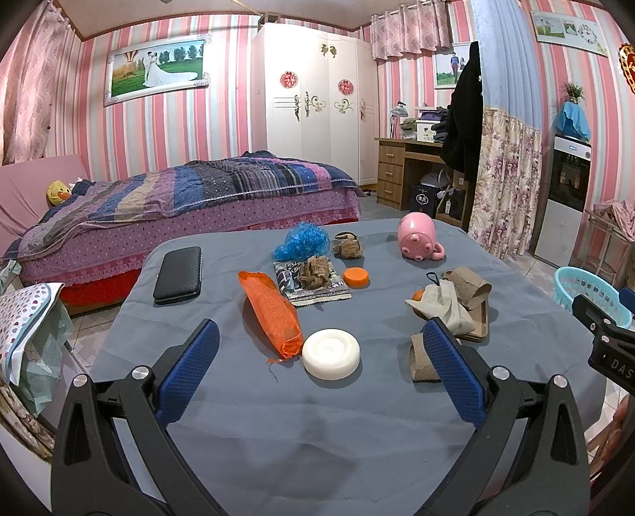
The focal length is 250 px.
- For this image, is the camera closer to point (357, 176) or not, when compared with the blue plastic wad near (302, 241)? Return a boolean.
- False
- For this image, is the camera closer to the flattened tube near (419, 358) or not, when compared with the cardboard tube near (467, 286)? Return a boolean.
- True
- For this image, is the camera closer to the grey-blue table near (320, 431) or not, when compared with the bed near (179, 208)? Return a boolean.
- True
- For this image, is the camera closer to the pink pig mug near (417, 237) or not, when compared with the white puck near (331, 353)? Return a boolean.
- False
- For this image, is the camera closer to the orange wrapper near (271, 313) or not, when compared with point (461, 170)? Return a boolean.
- True
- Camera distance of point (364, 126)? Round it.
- 288 cm
